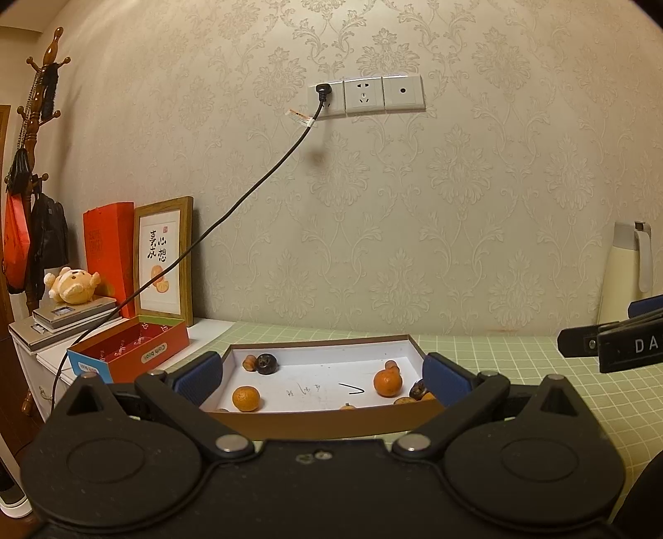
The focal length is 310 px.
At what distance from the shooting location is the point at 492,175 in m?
0.550

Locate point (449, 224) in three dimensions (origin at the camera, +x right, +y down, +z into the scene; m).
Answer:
(0.259, -0.117, 0.601)

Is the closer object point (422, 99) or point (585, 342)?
point (585, 342)

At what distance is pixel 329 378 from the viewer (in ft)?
1.620

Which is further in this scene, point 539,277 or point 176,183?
point 176,183

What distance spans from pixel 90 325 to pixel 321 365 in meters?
0.714

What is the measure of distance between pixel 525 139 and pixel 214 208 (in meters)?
0.775

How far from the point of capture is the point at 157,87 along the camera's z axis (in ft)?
2.481

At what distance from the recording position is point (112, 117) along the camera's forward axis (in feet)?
2.776

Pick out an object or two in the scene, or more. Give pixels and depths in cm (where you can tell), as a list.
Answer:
- orange open box (129,350)
- shallow brown box (327,422): 33.9 cm
- dark fruit (266,363): 51.0 cm
- plush toy (73,284): 72.4 cm
- black cable (231,209)

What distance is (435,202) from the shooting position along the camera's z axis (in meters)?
0.602

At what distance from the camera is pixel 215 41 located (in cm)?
66.4

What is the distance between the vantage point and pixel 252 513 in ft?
0.134

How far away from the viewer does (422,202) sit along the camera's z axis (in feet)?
2.003

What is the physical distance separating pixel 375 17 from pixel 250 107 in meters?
0.391

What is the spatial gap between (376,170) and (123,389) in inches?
24.85

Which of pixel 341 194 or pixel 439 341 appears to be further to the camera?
pixel 341 194

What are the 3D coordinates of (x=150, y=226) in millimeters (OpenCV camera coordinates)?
(-518, -159, 801)
